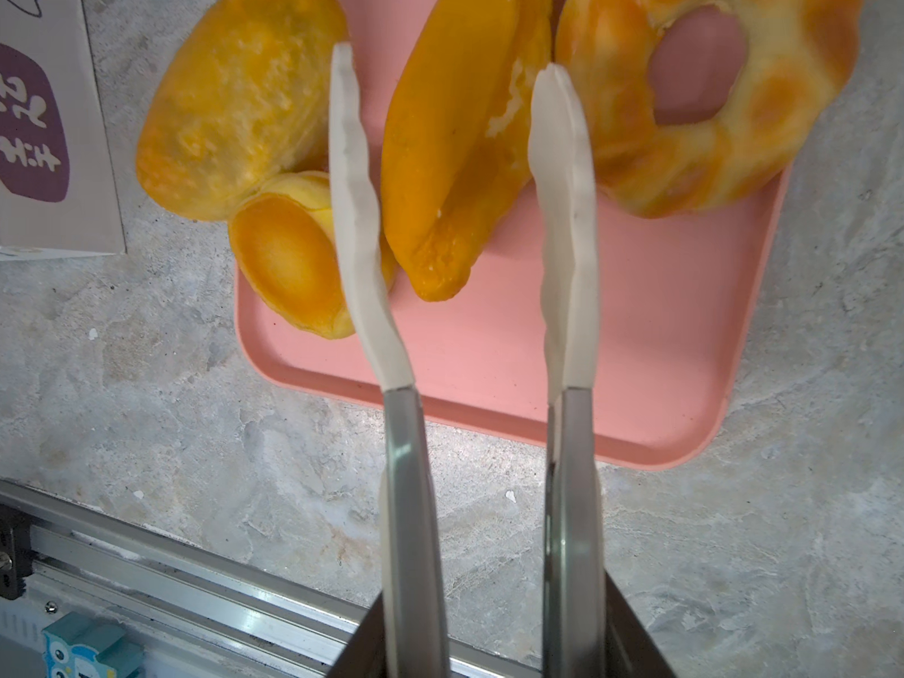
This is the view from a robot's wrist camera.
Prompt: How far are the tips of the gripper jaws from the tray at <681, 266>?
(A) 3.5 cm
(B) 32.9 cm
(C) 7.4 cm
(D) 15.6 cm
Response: D

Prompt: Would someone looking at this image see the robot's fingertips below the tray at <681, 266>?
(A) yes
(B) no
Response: A

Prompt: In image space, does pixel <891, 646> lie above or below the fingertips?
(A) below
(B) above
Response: A

